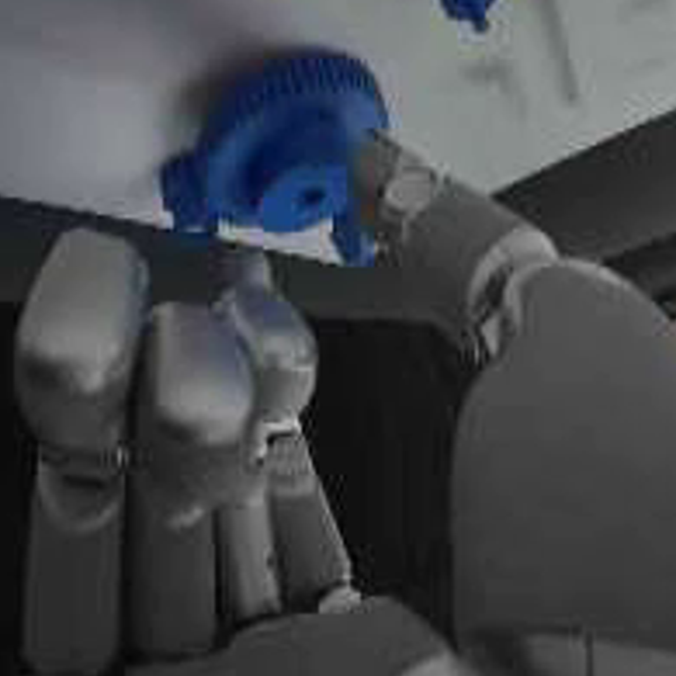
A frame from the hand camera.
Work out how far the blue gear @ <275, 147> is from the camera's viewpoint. 125 mm
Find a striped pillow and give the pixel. not in the image
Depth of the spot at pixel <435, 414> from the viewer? 1261 mm
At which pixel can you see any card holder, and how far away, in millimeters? no card holder in this image
